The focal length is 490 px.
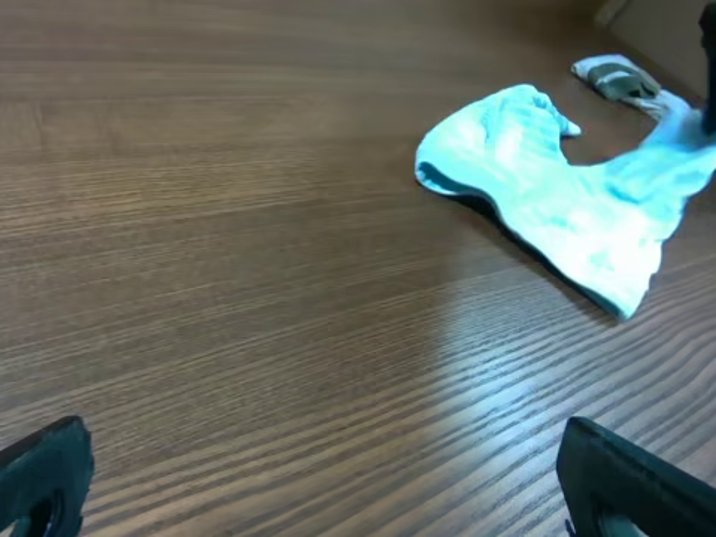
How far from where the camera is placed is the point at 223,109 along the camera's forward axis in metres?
0.328

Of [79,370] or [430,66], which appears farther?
[430,66]

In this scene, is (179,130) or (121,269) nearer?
(121,269)

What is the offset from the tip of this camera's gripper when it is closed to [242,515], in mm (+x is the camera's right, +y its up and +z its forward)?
(-36, -58, 81)

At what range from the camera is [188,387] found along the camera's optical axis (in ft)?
0.653

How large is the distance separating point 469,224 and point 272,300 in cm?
16.7

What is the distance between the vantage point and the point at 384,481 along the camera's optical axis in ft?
0.673

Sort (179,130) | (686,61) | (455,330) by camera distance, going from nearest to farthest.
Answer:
(455,330) → (179,130) → (686,61)

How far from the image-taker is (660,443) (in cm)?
28.0

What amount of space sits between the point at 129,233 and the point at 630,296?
0.329 m

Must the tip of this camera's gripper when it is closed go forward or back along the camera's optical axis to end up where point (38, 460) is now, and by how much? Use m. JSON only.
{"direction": "back", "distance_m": 0.020}

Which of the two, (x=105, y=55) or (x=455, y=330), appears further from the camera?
(x=105, y=55)

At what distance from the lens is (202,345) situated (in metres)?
0.213

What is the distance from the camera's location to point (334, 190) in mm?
317

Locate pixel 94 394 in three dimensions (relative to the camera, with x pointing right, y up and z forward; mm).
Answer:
(-103, -49, 183)

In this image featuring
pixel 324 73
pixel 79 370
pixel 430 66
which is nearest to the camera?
pixel 79 370

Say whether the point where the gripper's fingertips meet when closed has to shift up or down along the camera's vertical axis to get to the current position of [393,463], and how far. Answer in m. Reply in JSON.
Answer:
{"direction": "down", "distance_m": 0.051}

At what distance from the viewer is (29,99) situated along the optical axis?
268 millimetres

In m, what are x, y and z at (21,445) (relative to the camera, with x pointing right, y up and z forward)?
(-0.055, -0.029, 0.075)

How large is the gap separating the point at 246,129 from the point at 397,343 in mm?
179

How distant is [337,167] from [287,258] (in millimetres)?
98

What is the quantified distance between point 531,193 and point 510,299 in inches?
4.43

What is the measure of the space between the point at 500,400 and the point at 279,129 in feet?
0.743

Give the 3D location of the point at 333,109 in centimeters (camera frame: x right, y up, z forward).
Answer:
(-2.0, 12.5, 37.9)

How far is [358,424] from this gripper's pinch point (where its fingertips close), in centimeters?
12.8

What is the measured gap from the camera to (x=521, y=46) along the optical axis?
2.139ft

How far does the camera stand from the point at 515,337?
0.290m
